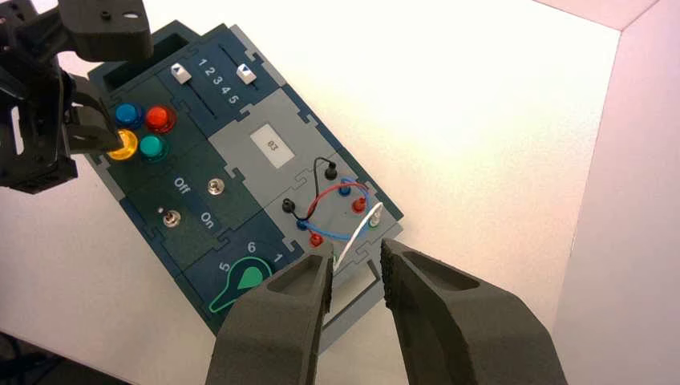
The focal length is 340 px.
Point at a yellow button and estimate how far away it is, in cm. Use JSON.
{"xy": [121, 154], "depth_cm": 35.5}
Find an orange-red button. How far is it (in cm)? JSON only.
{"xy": [161, 118], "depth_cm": 36.3}
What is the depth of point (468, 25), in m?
0.53
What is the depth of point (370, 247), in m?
0.35
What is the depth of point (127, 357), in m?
0.39
